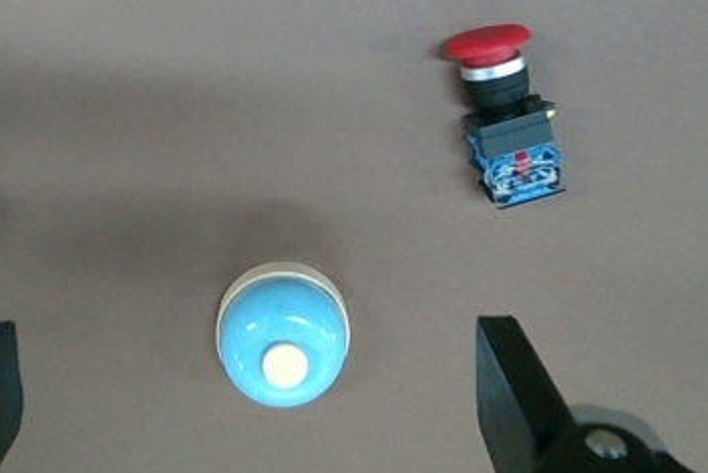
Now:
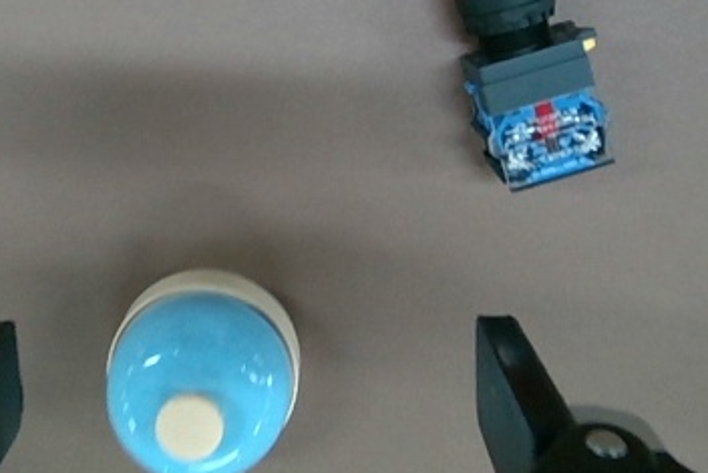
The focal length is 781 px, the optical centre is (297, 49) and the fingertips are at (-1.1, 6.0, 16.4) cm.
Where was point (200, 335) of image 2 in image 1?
[288, 305]
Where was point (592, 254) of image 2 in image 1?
[550, 252]
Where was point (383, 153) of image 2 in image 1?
[409, 181]
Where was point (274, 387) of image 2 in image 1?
[336, 339]
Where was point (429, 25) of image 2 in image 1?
[443, 94]
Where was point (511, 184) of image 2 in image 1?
[498, 204]
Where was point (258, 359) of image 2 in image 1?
[325, 321]
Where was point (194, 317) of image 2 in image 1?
[282, 293]
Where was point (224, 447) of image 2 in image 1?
[307, 379]
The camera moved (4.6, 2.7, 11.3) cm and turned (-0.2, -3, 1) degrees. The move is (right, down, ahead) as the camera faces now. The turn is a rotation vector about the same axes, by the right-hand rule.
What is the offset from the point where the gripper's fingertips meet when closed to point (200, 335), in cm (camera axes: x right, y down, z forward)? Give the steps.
In image 1: (288, 305)
Lens distortion: small
With the camera's turn undone = (288, 305) rotated by (0.2, 3, -1) degrees = (333, 302)
Shift in x = 333 − 200 = 133 px
Pixels from centre = 333 − 297 = 36 px
Depth = (focal length × move right − pixels from centre × move ahead) ÷ shift = (781 × 4.6 − 36 × 11.3) ÷ 133 = (3592.6 − 406.8) ÷ 133 = 3185.8 ÷ 133 = 24.0 cm
Right of the camera = (x − centre x) × depth ÷ focal length = (200 − 297) × 24.0 ÷ 781 = -3.0 cm
Down from the camera = (y − centre y) × depth ÷ focal length = (335 − 49) × 24.0 ÷ 781 = 8.8 cm
Offset = (right, down, depth) − fingertips = (-3.0, 8.8, 24.0) − (-1.1, 6.0, 16.4) = (-1.9, 2.8, 7.6) cm
Between the fingers? no
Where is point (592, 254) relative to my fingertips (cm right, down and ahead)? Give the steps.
In image 1: (550, 252)
Lens distortion: small
With the camera's turn undone = (550, 252) rotated by (0.2, 3, -1) degrees = (599, 248)
Shift in x = 599 − 592 = 7 px, too small to triangulate
Estimated depth ≈ 26.0 cm
Right of the camera = (x − centre x) × depth ÷ focal length = (592 − 297) × 26.0 ÷ 781 = 9.8 cm
Down from the camera = (y − centre y) × depth ÷ focal length = (254 − 49) × 26.0 ÷ 781 = 6.8 cm
Offset = (right, down, depth) − fingertips = (9.8, 6.8, 26.0) − (-1.1, 6.0, 16.4) = (10.9, 0.8, 9.6) cm
Between the fingers? no
